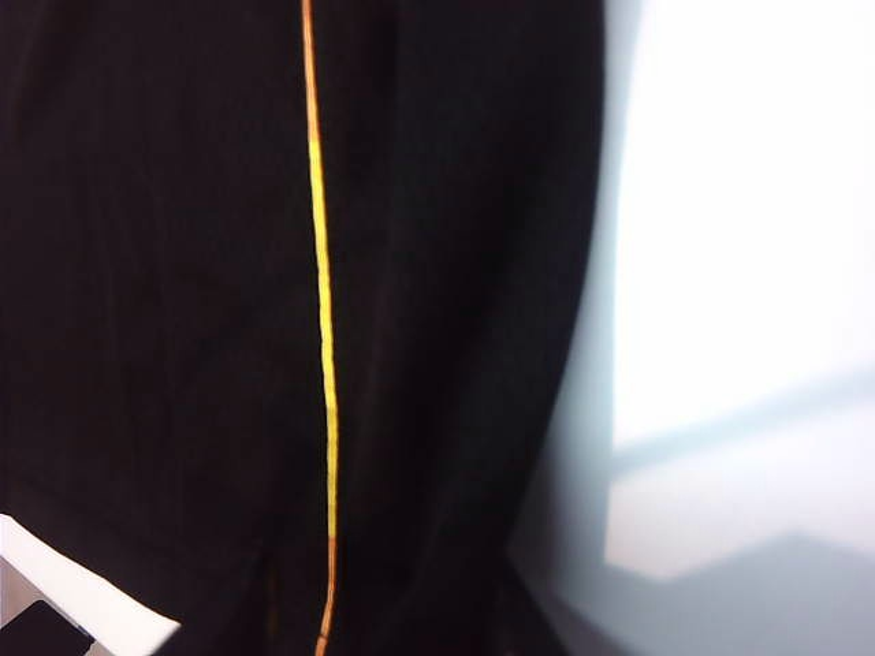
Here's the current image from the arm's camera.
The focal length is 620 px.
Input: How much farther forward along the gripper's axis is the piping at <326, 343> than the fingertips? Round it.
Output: Roughly 2 inches ahead of the tips.
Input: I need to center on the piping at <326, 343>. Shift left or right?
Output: The answer is left.
